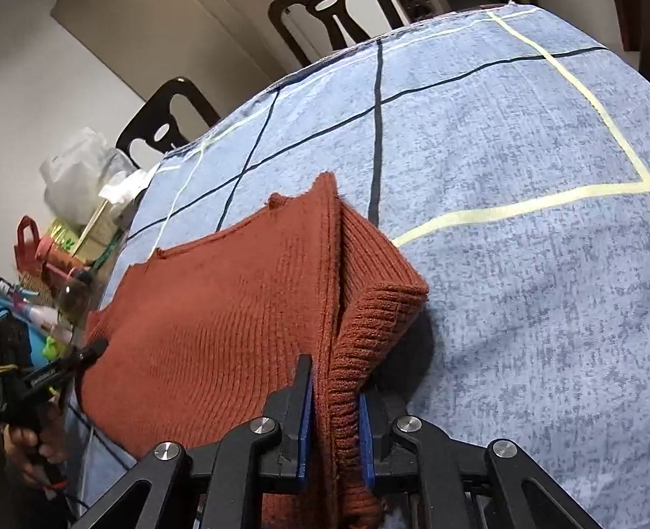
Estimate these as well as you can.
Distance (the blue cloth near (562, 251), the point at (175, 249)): 316 millimetres
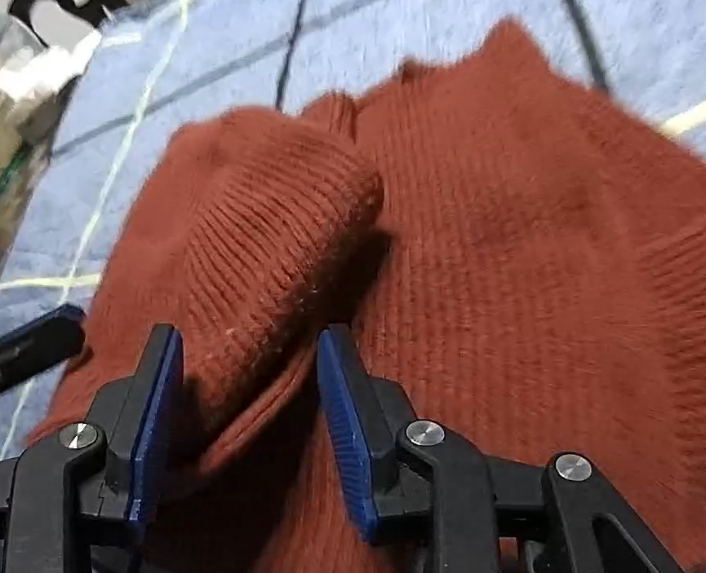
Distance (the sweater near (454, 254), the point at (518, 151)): 39 millimetres
